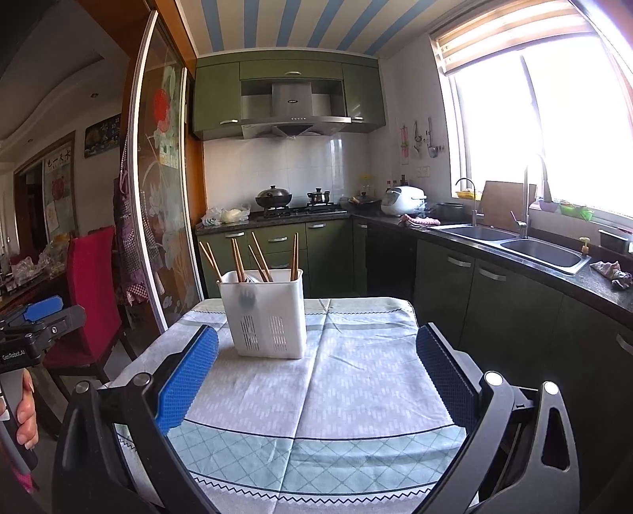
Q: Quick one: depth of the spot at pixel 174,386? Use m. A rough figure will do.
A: That's 0.07 m.
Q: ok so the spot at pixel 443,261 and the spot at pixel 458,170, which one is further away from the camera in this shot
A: The spot at pixel 458,170.
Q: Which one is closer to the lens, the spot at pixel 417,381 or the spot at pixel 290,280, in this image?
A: The spot at pixel 417,381 is the nearer one.
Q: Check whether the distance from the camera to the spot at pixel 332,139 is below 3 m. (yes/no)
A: yes
